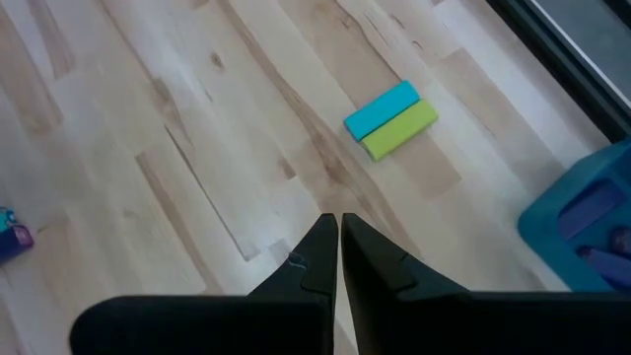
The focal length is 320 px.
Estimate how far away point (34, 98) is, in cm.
34.9
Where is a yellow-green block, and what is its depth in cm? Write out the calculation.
Position in the image: (419, 116)
Opposite edges: (368, 151), (432, 107)
Size in the image = √((432 - 368)² + (151 - 107)²) = 78 px
True size ≈ 7.7 cm
Depth = focal length × true size / size in the image = 320 × 7.7 / 78 = 31.6 cm
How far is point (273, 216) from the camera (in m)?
0.315
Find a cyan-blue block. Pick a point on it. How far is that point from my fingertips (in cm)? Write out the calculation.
Where the fingertips would meet: at (345, 229), depth ≈ 10.9 cm
Cyan-blue block: at (401, 97), depth ≈ 31.4 cm
Ahead = object depth - fingertip depth = 31.4 - 10.9 = 20.5 cm
Right of the fingertips ≈ 7.6 cm
Down from the fingertips ≈ -9.5 cm
Straight-line distance = √(ahead² + right² + down²) = √(20.5² + 7.6² + (-9.5)²) = 23.8 cm
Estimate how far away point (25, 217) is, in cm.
32.7
